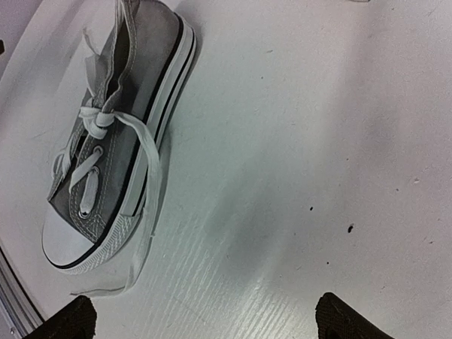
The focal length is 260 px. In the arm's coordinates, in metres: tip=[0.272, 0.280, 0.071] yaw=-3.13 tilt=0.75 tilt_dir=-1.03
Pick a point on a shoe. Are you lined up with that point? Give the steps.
Shoe: pixel (114, 127)
Where the gripper would land if it went straight down: (258, 275)
Offset right in the picture ≈ -0.091 m
Offset up in the picture ≈ 0.103 m
Picture right, in the arm's axes = (cos(yaw), sin(yaw)) = (cos(-3.13), sin(-3.13)) = (-1.000, -0.012)
Picture up, in the arm's axes = (-sin(yaw), cos(yaw)) = (0.012, -1.000)
Move = offset right × picture right + offset up × picture up = -0.091 × (-1.000, -0.012) + 0.103 × (0.012, -1.000) = (0.092, -0.102) m
New position = tip + move = (0.272, 0.280) + (0.092, -0.102) = (0.364, 0.178) m
Length of the move = √(0.092² + (-0.102)²) = 0.137 m
Lined up (within 0.02 m)? 0.137 ≥ 0.02, so no
